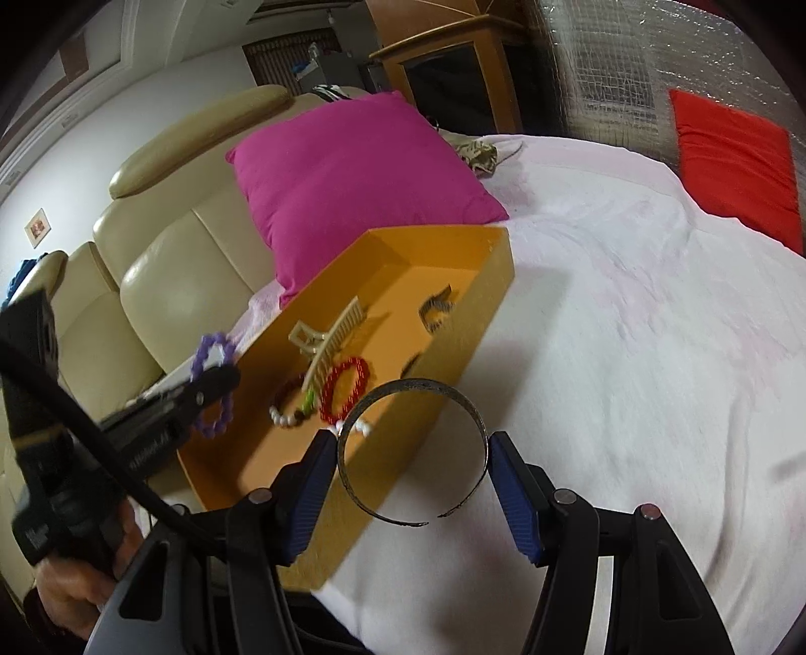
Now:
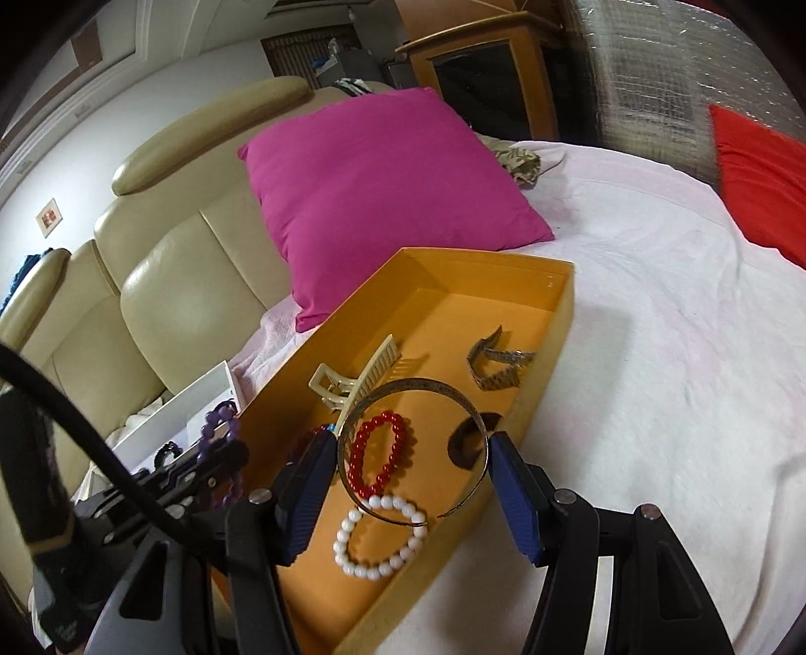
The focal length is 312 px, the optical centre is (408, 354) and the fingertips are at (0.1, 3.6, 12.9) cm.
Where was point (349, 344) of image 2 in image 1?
[323, 311]
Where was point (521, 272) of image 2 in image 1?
[466, 241]
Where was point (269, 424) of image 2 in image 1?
[256, 378]
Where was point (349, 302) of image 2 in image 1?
[321, 275]
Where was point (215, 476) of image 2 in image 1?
[204, 391]
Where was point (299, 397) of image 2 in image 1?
[280, 354]
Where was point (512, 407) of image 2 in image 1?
[451, 341]
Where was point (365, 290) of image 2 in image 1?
[336, 265]
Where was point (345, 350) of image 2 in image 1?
[320, 316]
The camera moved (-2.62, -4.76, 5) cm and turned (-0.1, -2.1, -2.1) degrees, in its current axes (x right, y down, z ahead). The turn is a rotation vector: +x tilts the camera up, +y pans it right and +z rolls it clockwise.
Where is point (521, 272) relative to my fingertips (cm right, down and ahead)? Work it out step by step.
Match in image 1: (466, 241)
Lens distortion: too large to triangulate
Depth by eye ~ 27.0 cm
Right of the camera ~ 10.5 cm
Down from the camera ~ -7.7 cm
Offset = (right, down, depth) - fingertips = (10.5, -7.7, 27.0) - (0.1, 3.6, 12.9) = (10.4, -11.3, 14.1) cm
Between the fingers? no
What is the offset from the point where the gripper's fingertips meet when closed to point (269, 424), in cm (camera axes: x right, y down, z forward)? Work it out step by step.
Match in image 1: (256, 378)
Lens distortion: too large to triangulate
Depth by eye ~ 26.6 cm
Right of the camera ~ -13.1 cm
Down from the camera ~ 6.6 cm
Offset = (right, down, depth) - fingertips = (-13.1, 6.6, 26.6) - (0.1, 3.6, 12.9) = (-13.2, 3.0, 13.7) cm
Between the fingers? no
